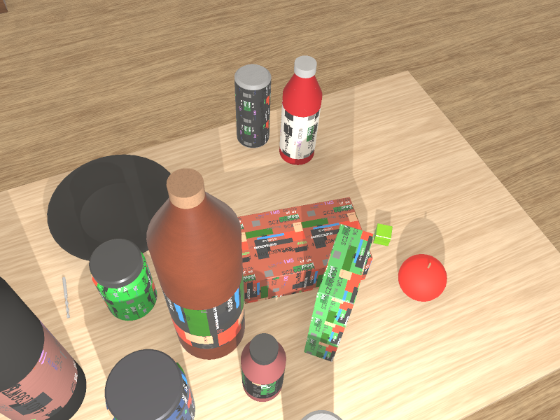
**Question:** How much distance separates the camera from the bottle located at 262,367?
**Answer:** It's 55.8 cm away.

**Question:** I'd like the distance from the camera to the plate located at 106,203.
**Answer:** 78.4 cm, roughly.

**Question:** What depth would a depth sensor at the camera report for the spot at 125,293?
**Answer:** Its depth is about 62.0 cm.

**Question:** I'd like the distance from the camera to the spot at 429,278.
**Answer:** I'd say 67.8 cm.

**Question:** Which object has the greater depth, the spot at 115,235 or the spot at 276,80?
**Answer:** Looks like the spot at 276,80.

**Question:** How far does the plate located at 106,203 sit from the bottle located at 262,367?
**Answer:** Straight line: 37.2 cm.

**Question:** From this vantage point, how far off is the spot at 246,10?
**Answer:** 252.3 cm, roughly.

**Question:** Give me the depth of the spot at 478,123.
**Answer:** 217.1 cm or so.

